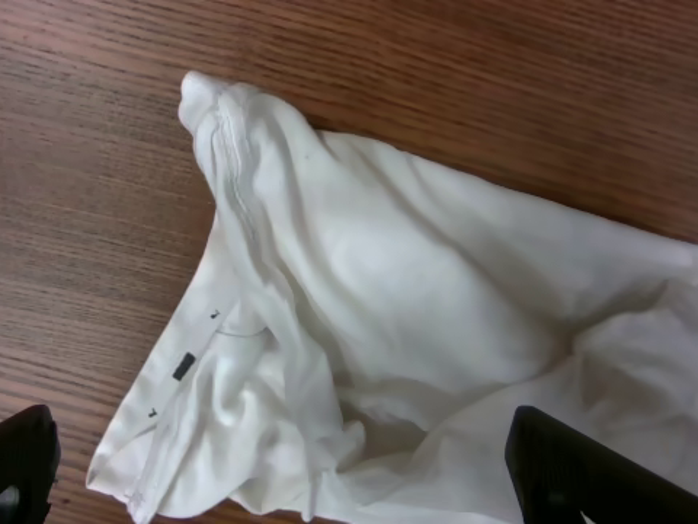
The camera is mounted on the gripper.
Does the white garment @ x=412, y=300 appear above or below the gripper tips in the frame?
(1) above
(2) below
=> (1) above
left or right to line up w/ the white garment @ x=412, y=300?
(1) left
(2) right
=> (2) right
